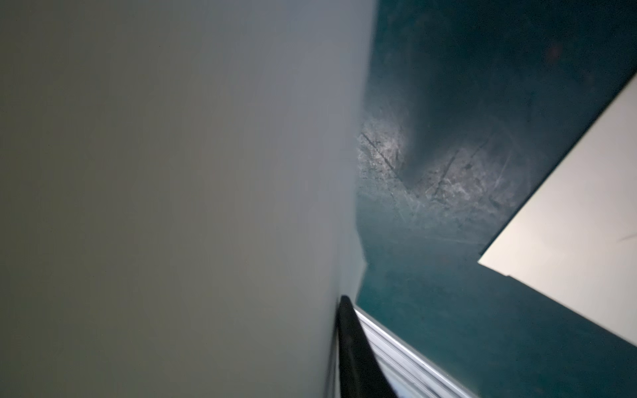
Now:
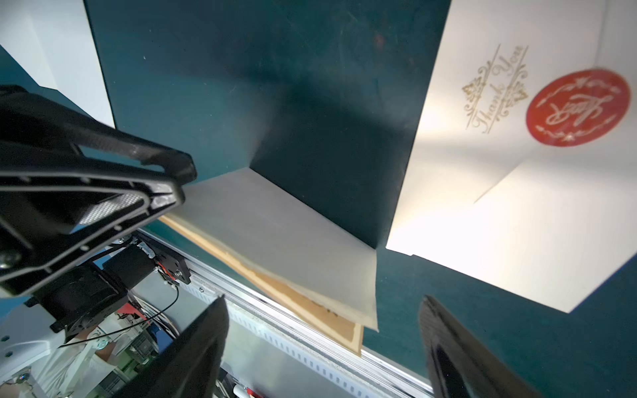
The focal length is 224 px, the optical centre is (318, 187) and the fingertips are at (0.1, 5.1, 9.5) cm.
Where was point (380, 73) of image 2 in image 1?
[542, 86]
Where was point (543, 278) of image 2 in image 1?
out of view
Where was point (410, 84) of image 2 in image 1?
[577, 102]
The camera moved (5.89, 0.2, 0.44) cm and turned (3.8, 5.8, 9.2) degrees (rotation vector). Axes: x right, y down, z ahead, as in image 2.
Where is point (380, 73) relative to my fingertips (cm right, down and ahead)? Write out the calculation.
Match in image 1: (542, 86)
Lens distortion: small
Without the rotation = (542, 86) rotated by (-3.8, -5.8, -9.2) degrees = (480, 82)
Parallax in x = 480 - 380 = 100 px
Pixels from centre = 480 - 318 = 162 px
Depth = (focal length × move right - pixels from centre × move ahead) / parallax = (224 × 5.89 - 162 × 0.44) / 100 = (1319.36 - 71.28) / 100 = 1248.08 / 100 = 12.5 cm
Right of the camera ≈ 3.5 cm
Down from the camera ≈ -5.9 cm
From the fingertips = (right, down, depth) - fingertips = (3.5, -5.9, 12.5) - (0.1, 5.1, 9.5) = (3.4, -11.0, 3.0) cm
If I closed now, would that point be between the fingertips? no
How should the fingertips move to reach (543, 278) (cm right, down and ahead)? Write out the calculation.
Match in image 1: out of view, so can't triangulate
Estimated depth ≈ 13.4 cm
Right of the camera ≈ 13.5 cm
Down from the camera ≈ 5.1 cm
From the fingertips = (right, down, depth) - fingertips = (13.5, 5.1, 13.4) - (0.1, 5.1, 9.5) = (13.4, 0.0, 3.9) cm
If I closed now, would that point be between the fingertips? no
